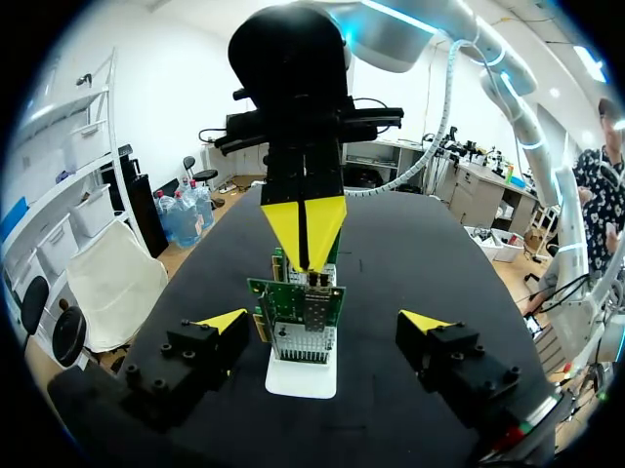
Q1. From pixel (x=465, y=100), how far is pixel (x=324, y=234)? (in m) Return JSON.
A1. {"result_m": 3.47}

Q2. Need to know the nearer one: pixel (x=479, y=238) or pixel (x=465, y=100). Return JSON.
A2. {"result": "pixel (x=479, y=238)"}

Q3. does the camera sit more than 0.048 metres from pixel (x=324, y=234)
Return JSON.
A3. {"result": true}

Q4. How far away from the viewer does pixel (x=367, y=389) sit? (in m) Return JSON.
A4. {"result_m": 0.19}

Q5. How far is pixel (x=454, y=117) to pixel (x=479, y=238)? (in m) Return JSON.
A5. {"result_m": 1.95}

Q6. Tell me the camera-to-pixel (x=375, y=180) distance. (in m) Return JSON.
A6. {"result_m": 2.50}

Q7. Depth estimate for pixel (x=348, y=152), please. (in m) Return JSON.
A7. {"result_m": 2.65}

